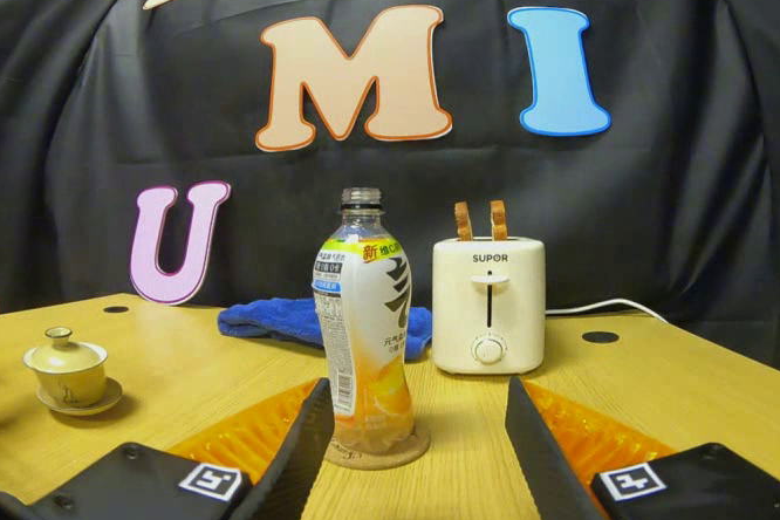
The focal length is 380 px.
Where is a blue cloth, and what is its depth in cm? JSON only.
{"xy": [272, 317], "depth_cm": 48.5}
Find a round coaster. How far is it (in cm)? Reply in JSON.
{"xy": [412, 446], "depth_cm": 24.4}
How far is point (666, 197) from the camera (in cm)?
58.2
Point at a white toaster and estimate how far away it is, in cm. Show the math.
Position in the image: (486, 271)
Endpoints: (432, 305), (544, 305)
Size in pixels = 544 − 432 = 112 px
Actual size ≈ 12.2 cm
Distance from the camera = focal length × actual size ÷ size in pixels = 380 × 12.2 ÷ 112 = 41.4 cm
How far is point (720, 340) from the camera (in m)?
0.525
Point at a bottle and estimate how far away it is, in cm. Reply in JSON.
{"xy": [361, 271], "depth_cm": 21.3}
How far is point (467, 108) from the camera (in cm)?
65.3
